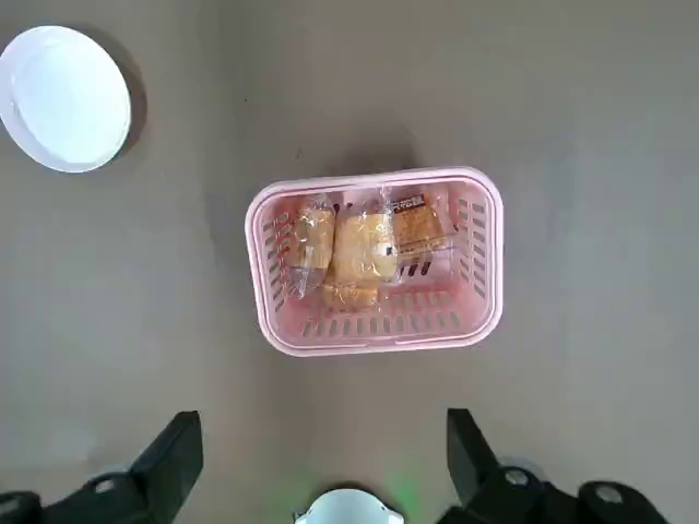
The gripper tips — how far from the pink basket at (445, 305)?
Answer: about 16.8 in
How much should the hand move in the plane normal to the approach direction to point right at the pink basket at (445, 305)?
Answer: 5.2 in right and 1.8 in down
